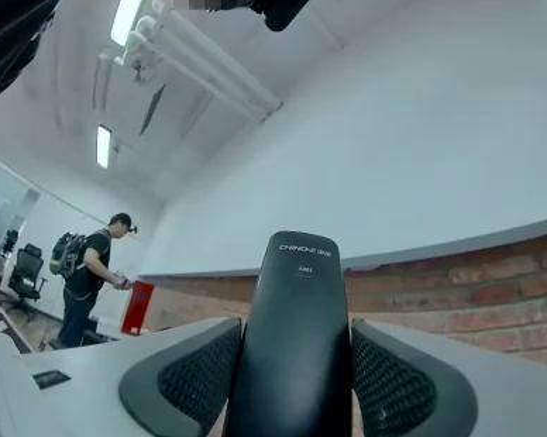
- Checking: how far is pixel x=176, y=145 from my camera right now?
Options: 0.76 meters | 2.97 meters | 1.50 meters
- 2.97 meters
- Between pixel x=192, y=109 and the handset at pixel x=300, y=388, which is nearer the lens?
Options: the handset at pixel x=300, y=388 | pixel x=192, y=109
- the handset at pixel x=300, y=388
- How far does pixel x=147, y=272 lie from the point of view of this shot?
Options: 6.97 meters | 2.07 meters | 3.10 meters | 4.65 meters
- 3.10 meters
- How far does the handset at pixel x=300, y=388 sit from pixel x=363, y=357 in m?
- 0.03 meters.
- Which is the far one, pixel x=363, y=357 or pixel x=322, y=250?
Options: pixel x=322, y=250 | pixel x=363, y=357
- pixel x=322, y=250
